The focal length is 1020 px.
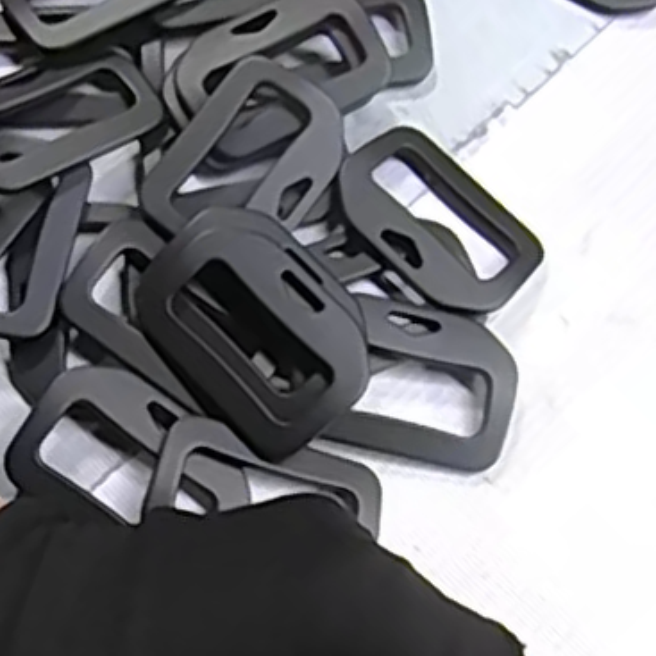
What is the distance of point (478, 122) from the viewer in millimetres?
320

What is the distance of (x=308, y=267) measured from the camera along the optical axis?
281mm

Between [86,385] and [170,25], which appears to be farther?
[170,25]

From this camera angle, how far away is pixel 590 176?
0.319 meters

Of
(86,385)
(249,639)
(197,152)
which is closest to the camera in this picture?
(249,639)

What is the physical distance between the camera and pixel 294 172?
291 millimetres

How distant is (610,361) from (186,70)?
5.90 inches

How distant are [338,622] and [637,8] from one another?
0.243 m

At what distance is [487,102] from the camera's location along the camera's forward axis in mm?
322

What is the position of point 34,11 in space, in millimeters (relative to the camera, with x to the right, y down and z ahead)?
(-91, -98, 311)

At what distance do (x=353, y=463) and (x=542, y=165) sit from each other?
0.371ft

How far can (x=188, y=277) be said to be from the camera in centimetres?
27.1

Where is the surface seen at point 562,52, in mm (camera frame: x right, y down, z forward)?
(74, -88, 334)

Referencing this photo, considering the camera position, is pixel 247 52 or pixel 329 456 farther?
pixel 247 52

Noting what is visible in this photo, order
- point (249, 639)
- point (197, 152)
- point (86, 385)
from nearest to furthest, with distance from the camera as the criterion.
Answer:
point (249, 639) < point (86, 385) < point (197, 152)

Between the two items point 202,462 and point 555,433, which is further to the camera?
point 555,433

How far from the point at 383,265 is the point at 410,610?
4.90 inches

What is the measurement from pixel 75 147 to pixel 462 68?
123 millimetres

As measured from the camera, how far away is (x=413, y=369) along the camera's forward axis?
28.9 cm

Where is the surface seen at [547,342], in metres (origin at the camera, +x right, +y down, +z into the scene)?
(0.063, 0.004, 0.298)

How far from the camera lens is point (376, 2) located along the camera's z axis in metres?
0.324

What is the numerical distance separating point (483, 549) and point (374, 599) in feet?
0.308

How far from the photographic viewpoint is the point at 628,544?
280mm
